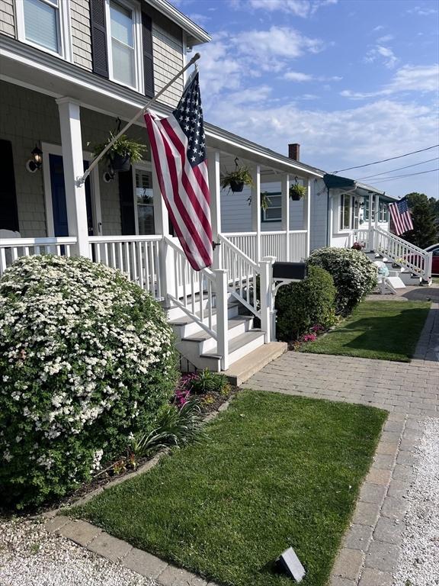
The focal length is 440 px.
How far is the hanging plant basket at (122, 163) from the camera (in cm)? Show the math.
Endpoints: (111, 163), (130, 163)
Actual size: about 26.7 cm
Size in pixels = 130 - 111 = 19 px
Depth = focal length * actual size / size in pixels = 440 * 26.7 / 19 = 618.3 cm
